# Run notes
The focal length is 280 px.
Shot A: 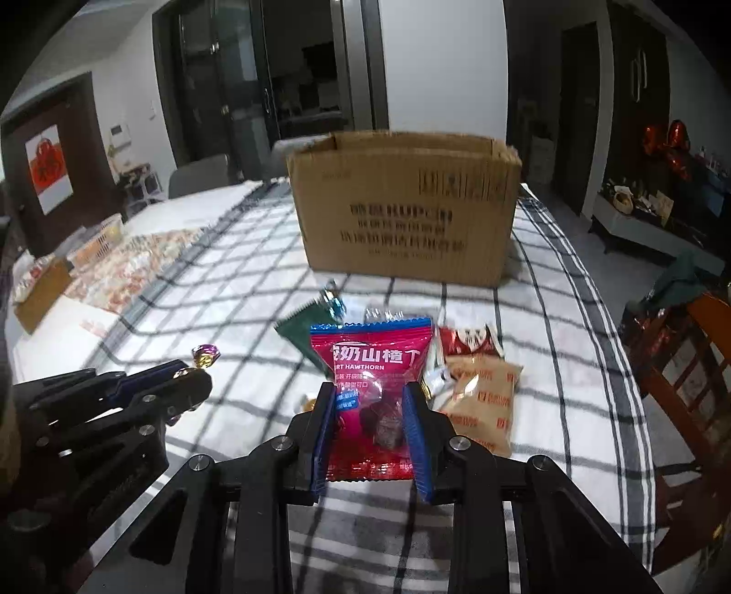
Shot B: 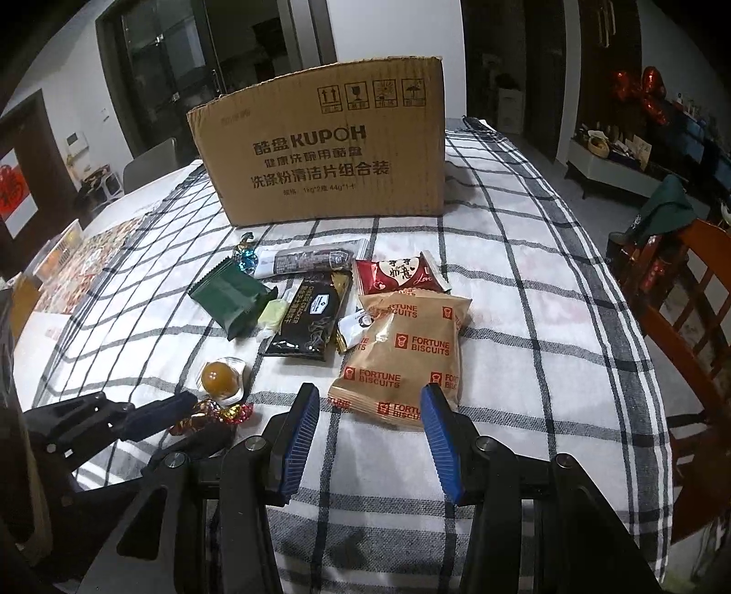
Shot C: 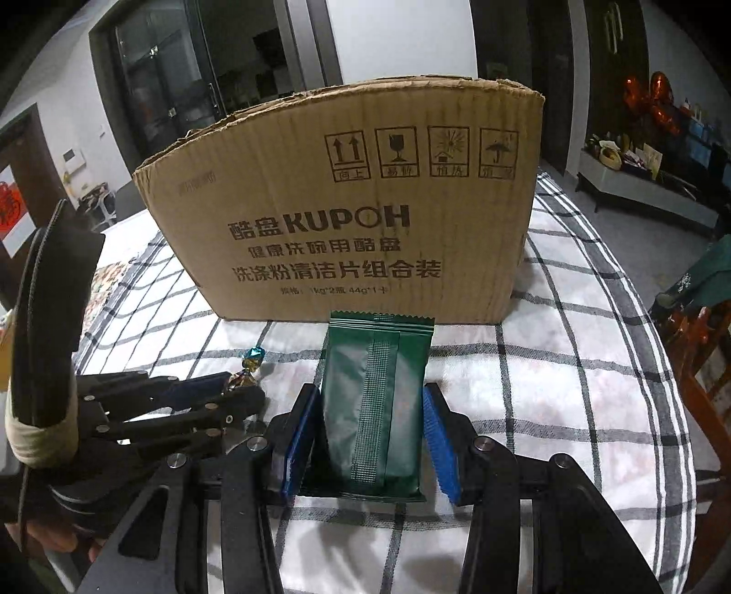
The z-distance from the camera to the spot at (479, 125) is 8.8 cm.
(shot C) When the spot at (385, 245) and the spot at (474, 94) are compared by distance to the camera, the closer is the spot at (474, 94).
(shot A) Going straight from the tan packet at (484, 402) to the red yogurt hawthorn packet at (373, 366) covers 10.4 cm.
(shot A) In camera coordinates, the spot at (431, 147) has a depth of 33.1 cm.
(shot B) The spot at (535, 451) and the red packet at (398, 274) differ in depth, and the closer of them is the spot at (535, 451).
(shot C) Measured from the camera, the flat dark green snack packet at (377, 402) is 11.5 cm away.
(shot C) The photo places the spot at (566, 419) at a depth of 13.3 cm.
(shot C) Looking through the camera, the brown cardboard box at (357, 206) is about 12.8 cm away.
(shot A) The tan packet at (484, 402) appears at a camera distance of 17.8 cm.
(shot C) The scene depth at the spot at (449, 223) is 12.8 cm.
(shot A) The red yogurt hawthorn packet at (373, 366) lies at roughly 12.3 cm from the camera.
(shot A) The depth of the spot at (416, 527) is 14.7 cm.
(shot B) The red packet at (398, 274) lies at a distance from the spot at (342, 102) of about 14.5 cm.
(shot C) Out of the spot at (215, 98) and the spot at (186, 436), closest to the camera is the spot at (186, 436).
